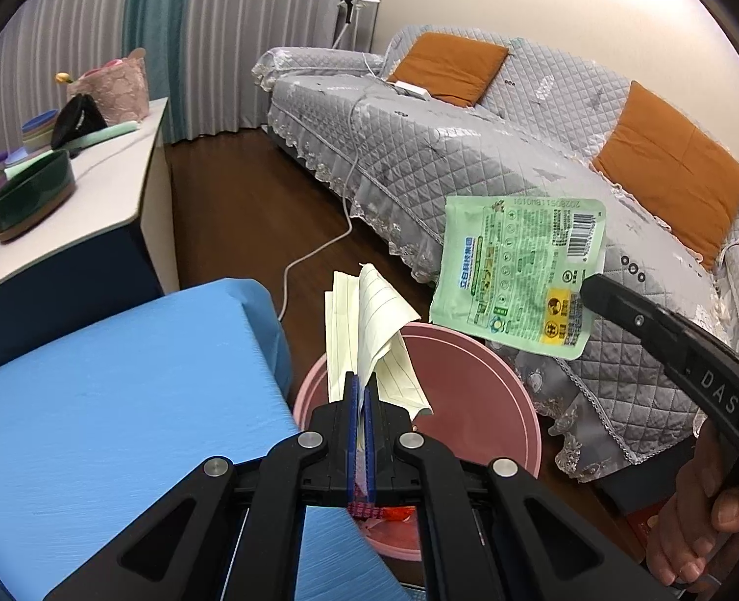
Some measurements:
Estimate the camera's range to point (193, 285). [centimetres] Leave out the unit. 69.8
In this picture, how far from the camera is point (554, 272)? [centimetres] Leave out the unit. 15.0
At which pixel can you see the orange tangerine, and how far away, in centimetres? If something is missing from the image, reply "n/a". n/a
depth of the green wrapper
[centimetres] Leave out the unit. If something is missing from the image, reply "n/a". 17.3
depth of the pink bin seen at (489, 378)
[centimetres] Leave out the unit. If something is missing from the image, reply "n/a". 32.7
